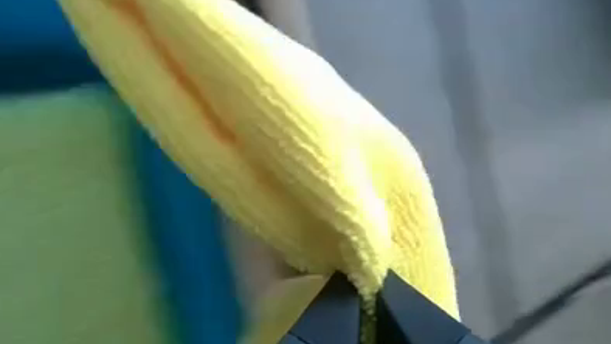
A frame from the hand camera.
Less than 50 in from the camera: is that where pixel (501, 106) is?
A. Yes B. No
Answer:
B.
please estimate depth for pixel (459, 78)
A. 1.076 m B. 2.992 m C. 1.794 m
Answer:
C.
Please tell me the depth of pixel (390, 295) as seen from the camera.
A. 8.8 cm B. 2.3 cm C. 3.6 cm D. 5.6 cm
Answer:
A.
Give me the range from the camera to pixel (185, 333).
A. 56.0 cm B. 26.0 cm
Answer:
B.
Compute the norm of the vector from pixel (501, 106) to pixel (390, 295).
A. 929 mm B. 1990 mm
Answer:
B.
